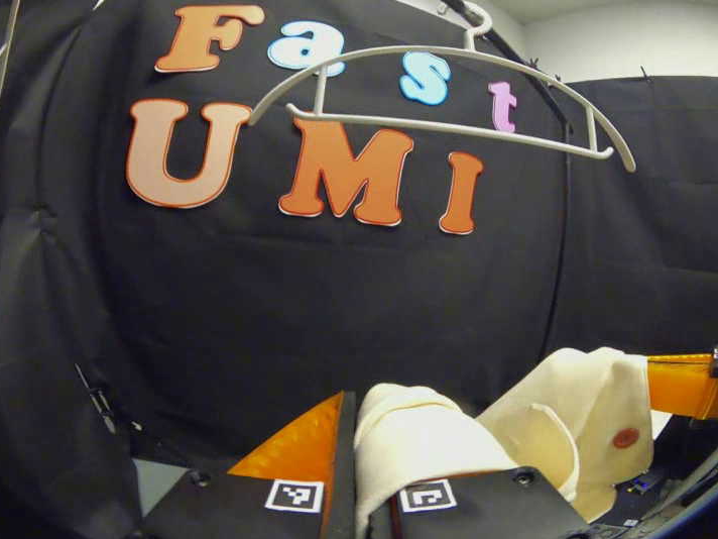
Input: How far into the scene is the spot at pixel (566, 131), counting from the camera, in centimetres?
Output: 47.4
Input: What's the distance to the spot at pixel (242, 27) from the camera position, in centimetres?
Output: 61.8
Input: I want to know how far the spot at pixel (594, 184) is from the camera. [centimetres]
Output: 93.8
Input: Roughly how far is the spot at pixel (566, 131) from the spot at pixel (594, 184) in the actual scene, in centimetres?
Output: 67.5
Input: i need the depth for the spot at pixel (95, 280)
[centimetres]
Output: 65.6
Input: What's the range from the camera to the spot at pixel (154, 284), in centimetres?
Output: 70.1
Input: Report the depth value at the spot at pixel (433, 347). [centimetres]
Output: 96.7
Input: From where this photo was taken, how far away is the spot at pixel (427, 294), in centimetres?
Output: 91.8
